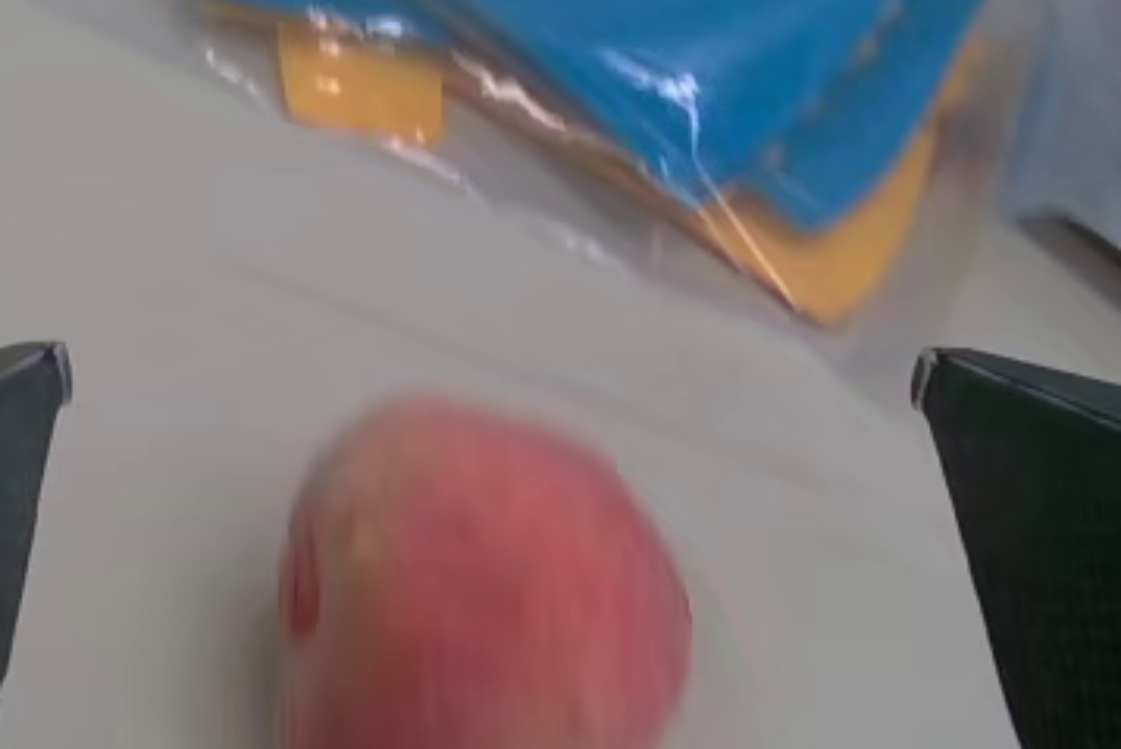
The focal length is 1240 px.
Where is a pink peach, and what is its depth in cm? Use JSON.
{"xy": [490, 612], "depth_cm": 13.8}
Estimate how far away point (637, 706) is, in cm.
14.7
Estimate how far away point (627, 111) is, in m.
0.245
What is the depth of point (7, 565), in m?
0.090
